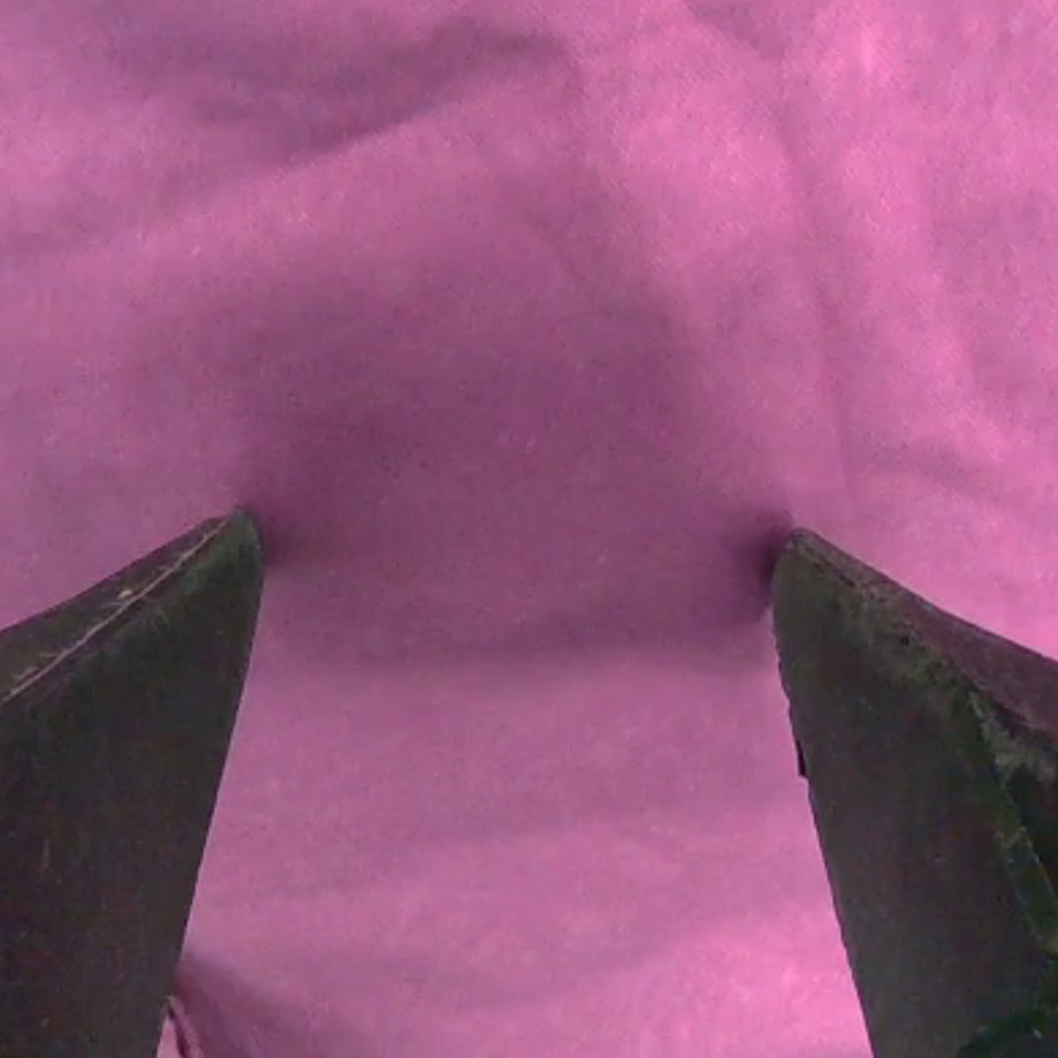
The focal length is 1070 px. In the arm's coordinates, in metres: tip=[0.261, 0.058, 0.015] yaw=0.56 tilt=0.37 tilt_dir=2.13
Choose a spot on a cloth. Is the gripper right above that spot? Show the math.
Cloth: at (562, 177)
Going straight down, the gripper lands at: (509, 549)
Offset right in the image ~ 0.006 m
Offset up in the image ~ 0.053 m
Image right, in the arm's axes = (cos(yaw), sin(yaw)) = (cos(0.56), sin(0.56)) = (0.847, 0.531)
Image up, in the arm's axes = (-sin(yaw), cos(yaw)) = (-0.531, 0.847)
Move = offset right * image right + offset up * image up = 0.006 * (0.847, 0.531) + 0.053 * (-0.531, 0.847) = (-0.023, 0.048) m
Goal = tip + move = (0.261, 0.058) + (-0.023, 0.048) = (0.238, 0.106) m
Length of the move = sqrt((-0.023)**2 + 0.048**2) = 0.053 m
Lined up (within 0.02 m)? 0.053 >= 0.02, so no
